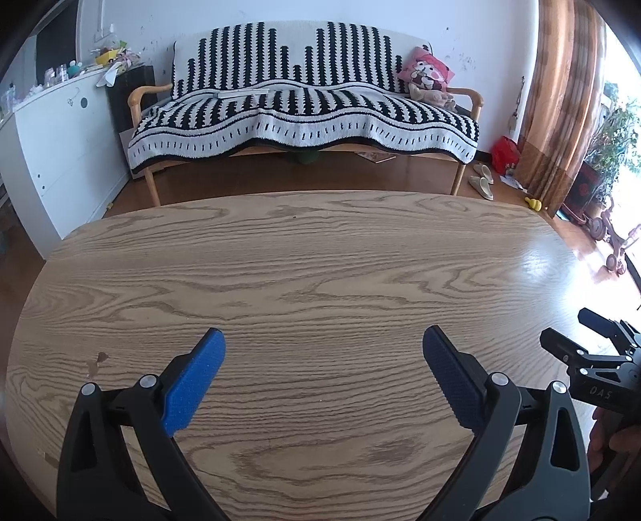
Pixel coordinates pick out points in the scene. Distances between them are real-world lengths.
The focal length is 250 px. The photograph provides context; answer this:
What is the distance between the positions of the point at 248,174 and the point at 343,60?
2.953 feet

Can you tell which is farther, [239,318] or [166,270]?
[166,270]

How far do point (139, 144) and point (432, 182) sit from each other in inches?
64.44

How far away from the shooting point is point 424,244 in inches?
12.95

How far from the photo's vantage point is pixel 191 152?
0.835m

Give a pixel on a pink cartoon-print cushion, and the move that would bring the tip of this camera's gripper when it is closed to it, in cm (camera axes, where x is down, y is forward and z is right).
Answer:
(426, 76), offset (-109.0, 90.0, 60.5)

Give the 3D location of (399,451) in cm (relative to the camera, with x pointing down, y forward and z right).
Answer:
(16.3, 15.4, 6.6)

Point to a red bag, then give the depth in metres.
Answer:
[505,154], 1.647 metres

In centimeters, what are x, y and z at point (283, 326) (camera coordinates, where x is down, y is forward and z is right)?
(6.6, 23.6, -3.8)

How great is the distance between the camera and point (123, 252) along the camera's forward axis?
288 mm

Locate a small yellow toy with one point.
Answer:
(533,203)

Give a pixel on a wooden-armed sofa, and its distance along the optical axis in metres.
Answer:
(304, 104), 0.829 metres

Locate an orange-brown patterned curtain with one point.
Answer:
(560, 100)

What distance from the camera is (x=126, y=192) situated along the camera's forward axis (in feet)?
4.090

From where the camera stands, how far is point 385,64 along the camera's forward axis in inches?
43.47

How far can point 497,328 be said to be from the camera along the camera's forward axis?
0.777ft

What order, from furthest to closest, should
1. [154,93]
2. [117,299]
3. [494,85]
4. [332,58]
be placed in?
[494,85], [332,58], [154,93], [117,299]

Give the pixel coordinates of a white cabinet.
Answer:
(68, 132)

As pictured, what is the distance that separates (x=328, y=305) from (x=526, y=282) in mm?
320

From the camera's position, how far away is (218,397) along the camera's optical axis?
18.1 centimetres

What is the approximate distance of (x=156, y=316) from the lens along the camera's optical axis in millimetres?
228

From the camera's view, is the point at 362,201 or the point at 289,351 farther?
the point at 362,201

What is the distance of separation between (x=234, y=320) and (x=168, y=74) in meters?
1.806
